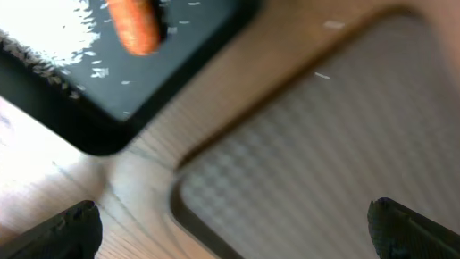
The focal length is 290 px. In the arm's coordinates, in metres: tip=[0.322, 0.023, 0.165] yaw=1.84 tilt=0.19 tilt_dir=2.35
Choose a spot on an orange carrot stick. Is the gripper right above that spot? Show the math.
Orange carrot stick: pixel (136, 23)
Spot straight below the gripper: (198, 80)
Offset right in the image ≈ -0.045 m
Offset up in the image ≈ 0.051 m
Image right, in the arm's axes = (cos(yaw), sin(yaw)) = (cos(1.84), sin(1.84)) = (-0.266, 0.964)
Image up, in the arm's axes = (-sin(yaw), cos(yaw)) = (-0.964, -0.266)
Move = offset right × image right + offset up × image up = -0.045 × (-0.266, 0.964) + 0.051 × (-0.964, -0.266) = (-0.037, -0.057) m
Goal = tip + move = (0.322, 0.023) + (-0.037, -0.057) = (0.285, -0.034) m
Length of the move = √((-0.037)² + (-0.057)²) = 0.068 m
Lined up (within 0.02 m)? 0.068 ≥ 0.02, so no
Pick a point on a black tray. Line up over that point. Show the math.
Black tray: pixel (98, 117)
Spot straight below the gripper: (198, 80)
Offset right in the image ≈ -0.088 m
Offset up in the image ≈ -0.030 m
Image right, in the arm's axes = (cos(yaw), sin(yaw)) = (cos(1.84), sin(1.84)) = (-0.266, 0.964)
Image up, in the arm's axes = (-sin(yaw), cos(yaw)) = (-0.964, -0.266)
Move = offset right × image right + offset up × image up = -0.088 × (-0.266, 0.964) + (-0.030) × (-0.964, -0.266) = (0.052, -0.077) m
Goal = tip + move = (0.322, 0.023) + (0.052, -0.077) = (0.374, -0.054) m
Length of the move = √(0.052² + (-0.077)²) = 0.093 m
Lined up to begin with (within 0.02 m)? 0.093 ≥ 0.02, so no
